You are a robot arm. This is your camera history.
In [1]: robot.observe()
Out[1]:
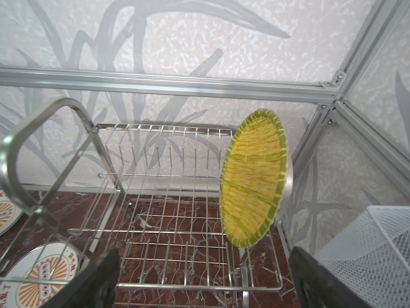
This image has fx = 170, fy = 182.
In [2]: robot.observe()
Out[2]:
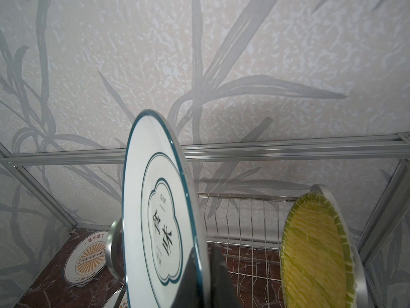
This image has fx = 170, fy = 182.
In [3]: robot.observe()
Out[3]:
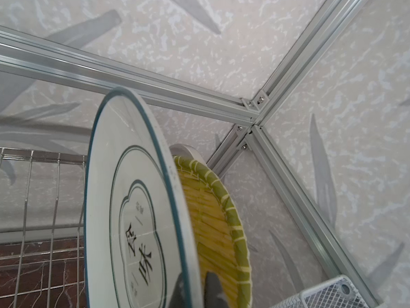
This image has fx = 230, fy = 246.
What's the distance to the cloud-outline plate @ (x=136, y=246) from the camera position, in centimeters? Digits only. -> 15.4
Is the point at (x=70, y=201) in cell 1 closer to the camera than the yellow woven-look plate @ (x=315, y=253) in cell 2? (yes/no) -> no
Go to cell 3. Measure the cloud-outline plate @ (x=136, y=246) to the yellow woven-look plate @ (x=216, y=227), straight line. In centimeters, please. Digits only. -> 5.6
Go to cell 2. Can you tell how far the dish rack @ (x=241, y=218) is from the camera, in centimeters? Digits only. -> 59.8
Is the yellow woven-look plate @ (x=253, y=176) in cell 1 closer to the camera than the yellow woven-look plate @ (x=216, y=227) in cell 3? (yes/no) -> no
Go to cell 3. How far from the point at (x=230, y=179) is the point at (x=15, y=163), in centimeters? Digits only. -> 39.4
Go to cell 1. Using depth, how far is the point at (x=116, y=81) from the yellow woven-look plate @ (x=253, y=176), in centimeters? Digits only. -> 33.4
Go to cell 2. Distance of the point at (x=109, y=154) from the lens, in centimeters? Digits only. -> 51.5
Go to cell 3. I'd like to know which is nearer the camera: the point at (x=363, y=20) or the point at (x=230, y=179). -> point at (x=363, y=20)
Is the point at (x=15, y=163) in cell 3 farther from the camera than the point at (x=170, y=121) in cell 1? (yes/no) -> no
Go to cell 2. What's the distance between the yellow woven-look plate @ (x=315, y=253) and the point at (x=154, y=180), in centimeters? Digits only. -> 24.1
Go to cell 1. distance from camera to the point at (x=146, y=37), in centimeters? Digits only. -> 34.7
